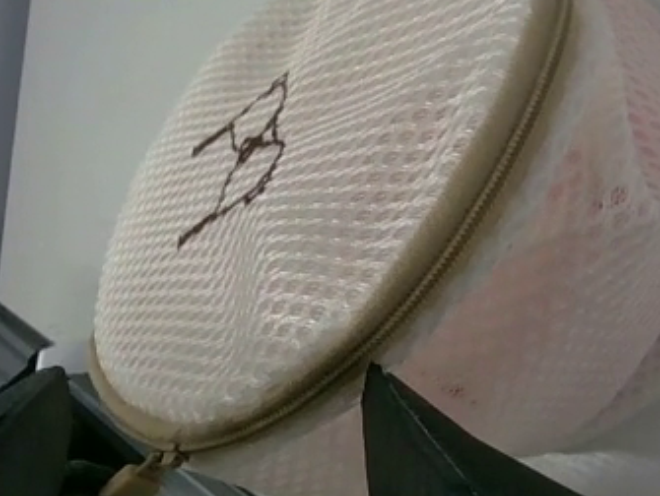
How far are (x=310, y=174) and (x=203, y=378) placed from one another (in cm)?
5.4

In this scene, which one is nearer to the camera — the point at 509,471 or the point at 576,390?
the point at 509,471

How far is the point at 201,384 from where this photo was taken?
0.18 meters

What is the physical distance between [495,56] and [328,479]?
9.5 cm

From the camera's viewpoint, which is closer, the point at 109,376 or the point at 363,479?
the point at 363,479

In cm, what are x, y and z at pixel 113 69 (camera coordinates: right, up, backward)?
(-16.0, 13.2, -56.6)

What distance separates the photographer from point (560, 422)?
0.612ft

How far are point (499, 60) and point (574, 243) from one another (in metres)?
0.04

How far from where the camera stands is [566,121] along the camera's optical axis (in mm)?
154

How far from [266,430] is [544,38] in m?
0.09

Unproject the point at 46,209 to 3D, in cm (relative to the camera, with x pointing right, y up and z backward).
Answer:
(-24.7, 3.4, -65.4)

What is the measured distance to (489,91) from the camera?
6.08 inches

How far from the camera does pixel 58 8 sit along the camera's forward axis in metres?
0.66

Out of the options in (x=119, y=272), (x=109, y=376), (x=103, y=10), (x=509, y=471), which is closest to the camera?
(x=509, y=471)

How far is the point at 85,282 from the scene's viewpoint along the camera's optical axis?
1.898ft

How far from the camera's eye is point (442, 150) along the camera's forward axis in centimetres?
15.6

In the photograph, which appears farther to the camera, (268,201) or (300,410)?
(268,201)

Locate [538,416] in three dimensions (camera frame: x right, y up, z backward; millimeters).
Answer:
(47, -38, -179)

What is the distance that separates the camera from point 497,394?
16.5cm

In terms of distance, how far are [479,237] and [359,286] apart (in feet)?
0.08

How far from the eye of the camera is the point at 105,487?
0.17 meters

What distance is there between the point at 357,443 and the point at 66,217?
0.51 m

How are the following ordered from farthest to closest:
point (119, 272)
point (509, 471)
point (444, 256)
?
point (119, 272) → point (444, 256) → point (509, 471)
